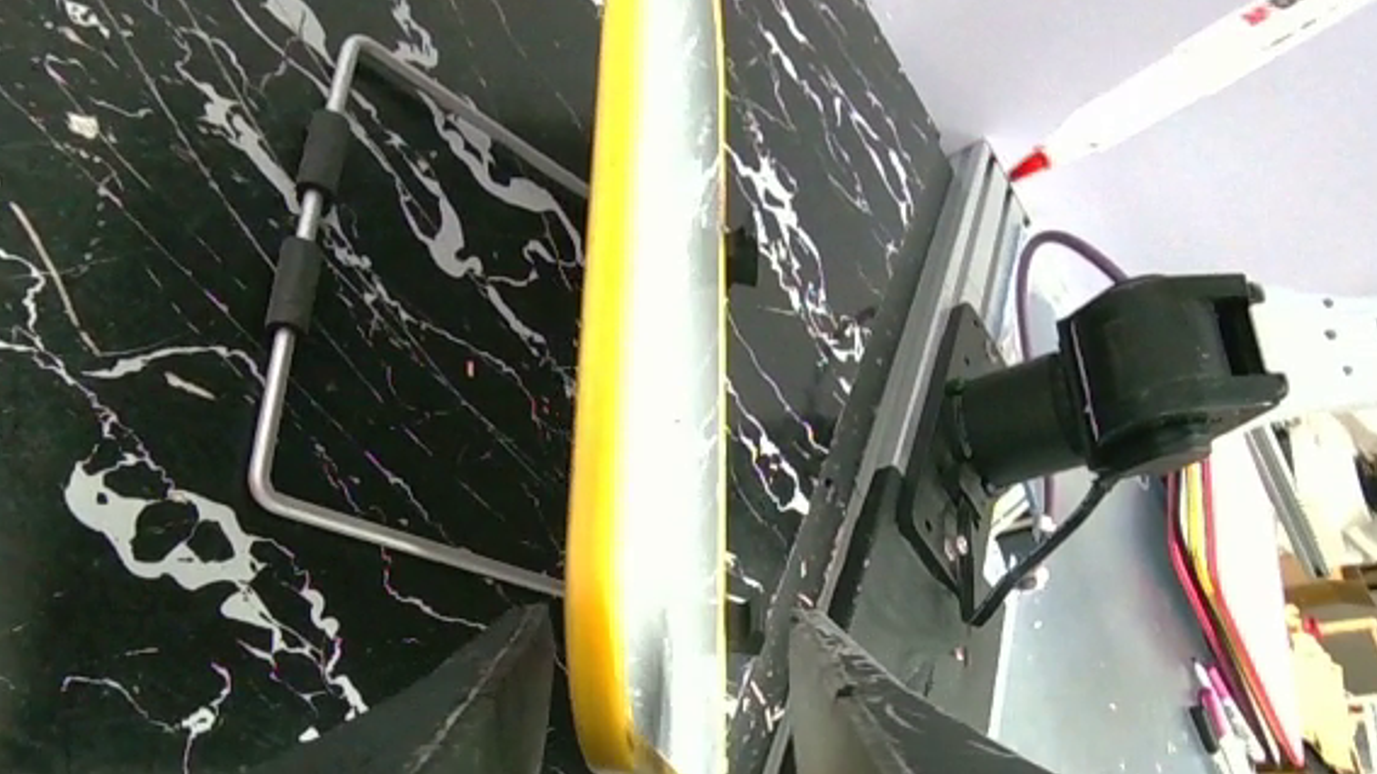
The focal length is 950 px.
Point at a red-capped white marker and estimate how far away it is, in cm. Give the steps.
Location: (1247, 40)
Edges: (1214, 22), (1245, 77)
Apparent size = sqrt((1245 - 1214)^2 + (77 - 22)^2) = 63 px
Real size: about 1.1 cm
Distance from the camera = focal length * real size / apparent size = 950 * 1.1 / 63 = 16.6 cm
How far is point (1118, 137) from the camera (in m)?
0.168
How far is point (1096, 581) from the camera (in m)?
0.648
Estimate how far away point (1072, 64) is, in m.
0.657
